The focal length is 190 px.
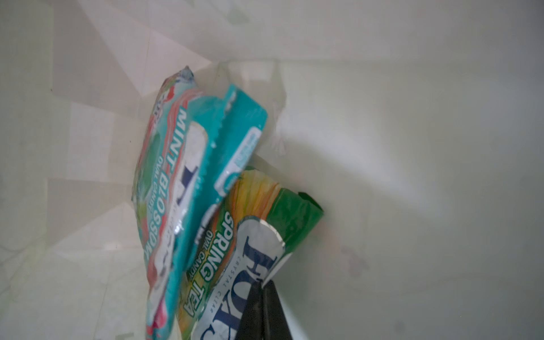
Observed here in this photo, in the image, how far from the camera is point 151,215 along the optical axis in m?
0.125

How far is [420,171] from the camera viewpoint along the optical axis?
0.291ft

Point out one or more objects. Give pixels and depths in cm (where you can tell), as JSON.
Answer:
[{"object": "green-yellow snack", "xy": [235, 259], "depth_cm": 10.3}, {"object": "teal-red snack", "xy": [177, 182]}]

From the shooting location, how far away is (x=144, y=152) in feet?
0.477

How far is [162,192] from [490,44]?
0.540ft

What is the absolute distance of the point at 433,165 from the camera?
86mm

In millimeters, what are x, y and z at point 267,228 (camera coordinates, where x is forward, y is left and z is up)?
(97, -3, -22)

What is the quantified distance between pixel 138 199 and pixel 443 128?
188 mm

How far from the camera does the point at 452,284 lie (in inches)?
3.28

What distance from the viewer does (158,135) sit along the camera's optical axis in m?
0.130

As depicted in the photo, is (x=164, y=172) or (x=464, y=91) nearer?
(x=464, y=91)

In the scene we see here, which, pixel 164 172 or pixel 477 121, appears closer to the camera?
pixel 477 121

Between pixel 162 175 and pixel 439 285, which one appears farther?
pixel 162 175

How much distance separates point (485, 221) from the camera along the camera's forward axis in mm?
77

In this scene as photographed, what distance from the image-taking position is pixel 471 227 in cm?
8.0

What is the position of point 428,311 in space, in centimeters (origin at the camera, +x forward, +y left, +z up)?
(8.8, -7.7, -5.5)

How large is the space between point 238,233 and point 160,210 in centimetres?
5.1

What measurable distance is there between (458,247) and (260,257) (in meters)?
0.087
